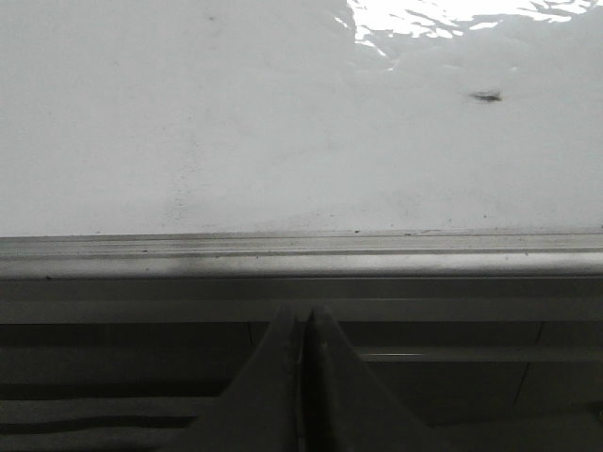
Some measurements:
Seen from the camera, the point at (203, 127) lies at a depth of 9 inches.
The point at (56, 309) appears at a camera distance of 9 inches.
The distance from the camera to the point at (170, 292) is 8 inches.
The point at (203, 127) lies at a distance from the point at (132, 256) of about 3 inches.
